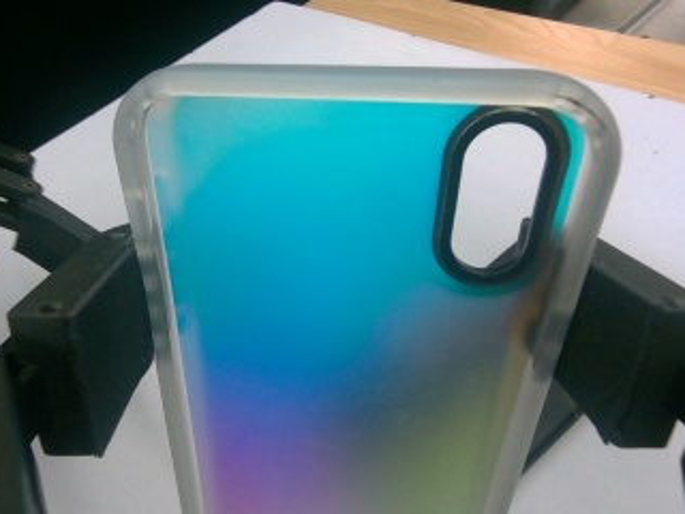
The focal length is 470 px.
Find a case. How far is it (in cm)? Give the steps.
Pixel: (332, 322)
Edges: (146, 289), (581, 289)
Apparent size = 581 - 146 = 435 px
True size: about 7.8 cm
Distance = focal length * true size / apparent size = 470 * 7.8 / 435 = 8.4 cm
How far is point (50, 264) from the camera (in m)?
0.18
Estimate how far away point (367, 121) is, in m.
0.07
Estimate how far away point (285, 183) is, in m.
0.08
